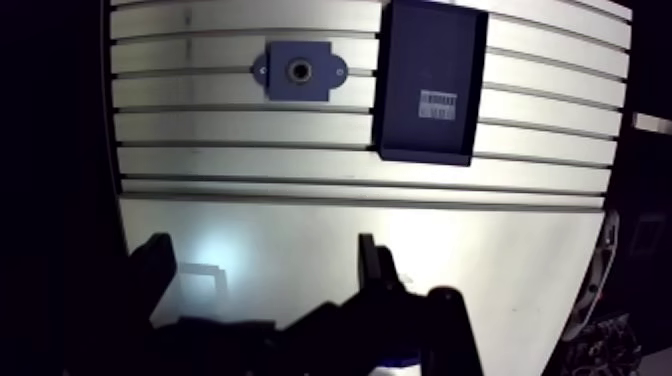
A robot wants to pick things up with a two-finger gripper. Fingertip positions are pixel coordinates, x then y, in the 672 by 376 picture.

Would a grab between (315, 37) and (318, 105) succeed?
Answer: Yes

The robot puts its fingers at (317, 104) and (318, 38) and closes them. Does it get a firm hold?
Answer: Yes

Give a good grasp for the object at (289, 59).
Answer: [[309, 106], [310, 36]]

